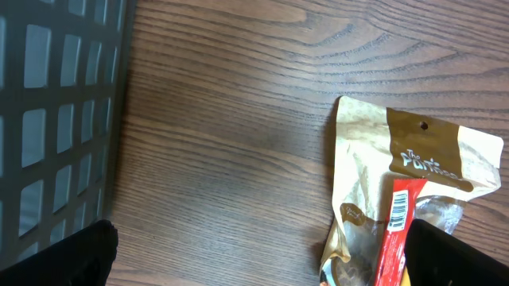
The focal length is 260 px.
(1) Camera view: the barcode label left or right of the gripper?
Solution: right
(2) Is 200 millimeters more than the distance from the fingertips to the brown pouch?
Solution: yes
(3) remaining TCP advance to the barcode label in millimeters?
Solution: ~89 millimeters
